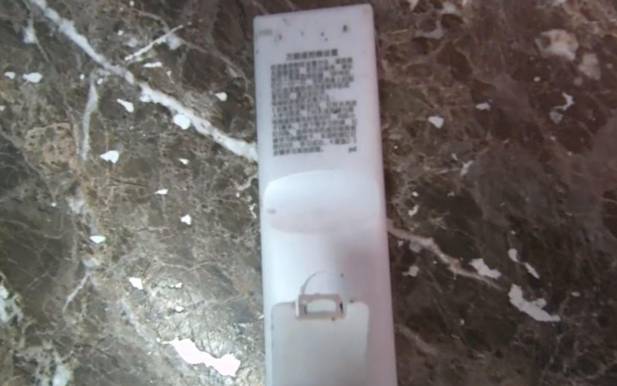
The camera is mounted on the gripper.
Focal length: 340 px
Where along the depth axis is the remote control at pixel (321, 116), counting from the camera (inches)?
Approx. 5.1 in

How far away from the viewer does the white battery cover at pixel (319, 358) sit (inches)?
Approx. 3.4 in

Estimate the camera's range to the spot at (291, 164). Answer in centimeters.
Approx. 12.7 cm

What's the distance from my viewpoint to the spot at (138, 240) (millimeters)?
Approx. 149 mm

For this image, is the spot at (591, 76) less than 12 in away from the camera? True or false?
True

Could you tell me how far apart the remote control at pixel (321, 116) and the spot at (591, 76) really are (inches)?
Approx. 4.5 in

